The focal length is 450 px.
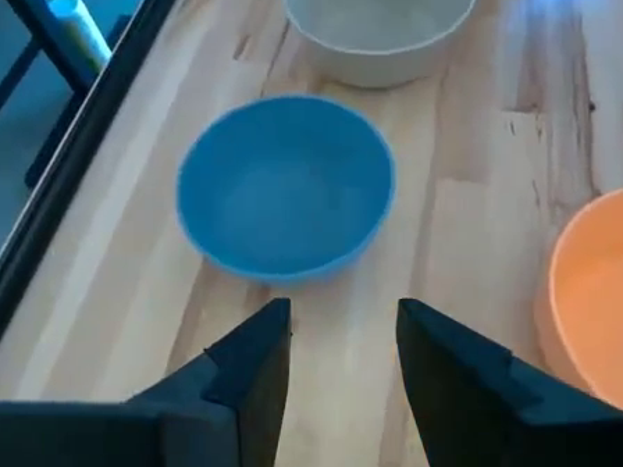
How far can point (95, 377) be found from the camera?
12.98 inches

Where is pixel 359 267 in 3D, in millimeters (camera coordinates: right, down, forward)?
(37, 26, 350)

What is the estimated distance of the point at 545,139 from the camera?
1.278 feet

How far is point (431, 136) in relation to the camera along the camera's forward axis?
0.403 m

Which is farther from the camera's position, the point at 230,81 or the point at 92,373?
the point at 230,81

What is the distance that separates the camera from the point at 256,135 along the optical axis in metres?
0.364

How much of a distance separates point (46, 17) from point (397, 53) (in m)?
1.286

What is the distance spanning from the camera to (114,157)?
16.96 inches

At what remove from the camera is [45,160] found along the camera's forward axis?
139.4 cm

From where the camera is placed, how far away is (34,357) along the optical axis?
0.342m

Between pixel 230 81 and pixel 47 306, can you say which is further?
pixel 230 81

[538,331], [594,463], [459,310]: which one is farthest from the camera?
[459,310]

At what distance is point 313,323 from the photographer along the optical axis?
0.333 m

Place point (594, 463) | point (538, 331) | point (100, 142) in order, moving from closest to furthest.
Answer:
point (594, 463) → point (538, 331) → point (100, 142)

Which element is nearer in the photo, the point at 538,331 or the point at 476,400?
the point at 476,400

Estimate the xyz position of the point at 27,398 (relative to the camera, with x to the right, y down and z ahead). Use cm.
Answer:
(-21.2, 12.3, 32.7)

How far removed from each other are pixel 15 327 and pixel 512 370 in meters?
0.398

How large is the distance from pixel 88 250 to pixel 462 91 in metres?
0.368

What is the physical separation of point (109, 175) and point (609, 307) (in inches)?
16.75

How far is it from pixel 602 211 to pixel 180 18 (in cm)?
47.6

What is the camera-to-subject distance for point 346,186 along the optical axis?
362mm

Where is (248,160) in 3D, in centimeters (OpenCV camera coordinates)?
(-5.2, -6.0, 37.3)

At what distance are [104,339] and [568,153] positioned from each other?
405 millimetres
